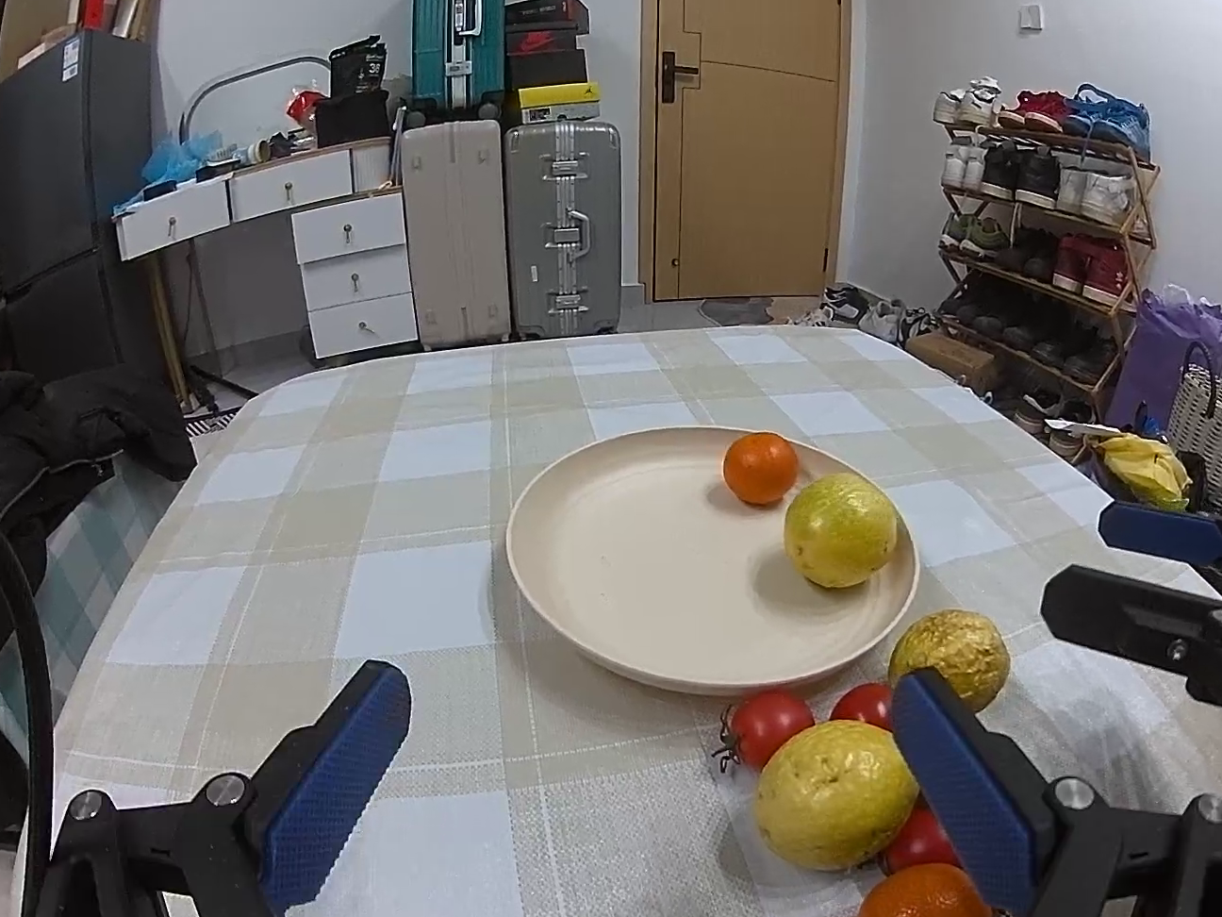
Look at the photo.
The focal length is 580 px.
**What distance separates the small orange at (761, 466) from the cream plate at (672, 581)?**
about 9.4 centimeters

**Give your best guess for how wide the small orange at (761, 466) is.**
about 4.7 centimeters

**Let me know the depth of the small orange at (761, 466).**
about 34.8 centimeters

